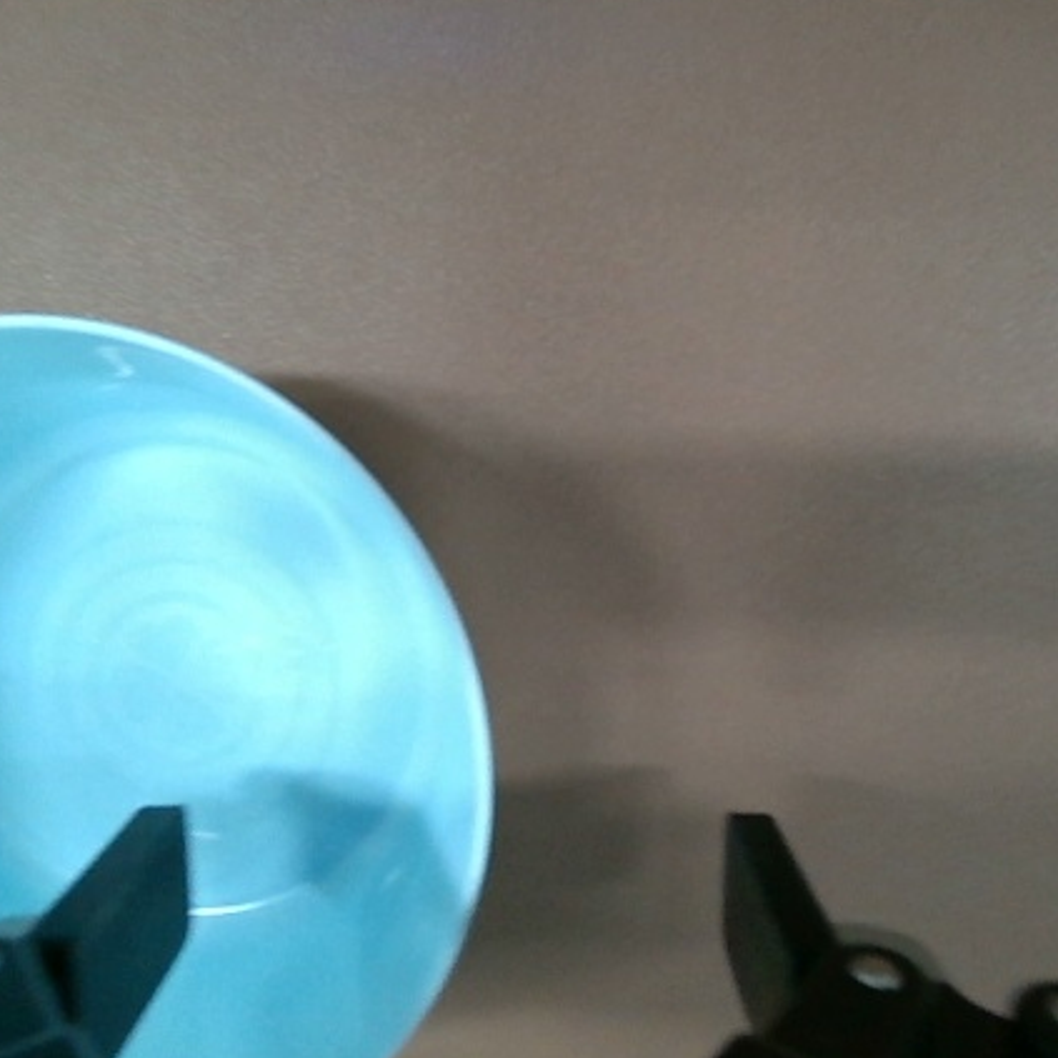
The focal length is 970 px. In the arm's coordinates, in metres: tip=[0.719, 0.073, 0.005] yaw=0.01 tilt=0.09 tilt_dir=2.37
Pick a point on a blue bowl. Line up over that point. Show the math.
Blue bowl: at (58, 581)
Spot straight below the gripper: (465, 838)
Offset right in the picture ≈ -0.069 m
Offset up in the picture ≈ 0.045 m
Picture right, in the arm's axes = (cos(yaw), sin(yaw)) = (cos(0.01), sin(0.01)) = (1.000, 0.010)
Picture up, in the arm's axes = (-sin(yaw), cos(yaw)) = (-0.010, 1.000)
Move = offset right * picture right + offset up * picture up = -0.069 * (1.000, 0.010) + 0.045 * (-0.010, 1.000) = (-0.069, 0.044) m
New position = tip + move = (0.719, 0.073) + (-0.069, 0.044) = (0.650, 0.117) m
Distance to move = sqrt((-0.069)^2 + 0.044^2) = 0.082 m
Lined up to begin with (within 0.02 m)? 0.082 >= 0.02, so no
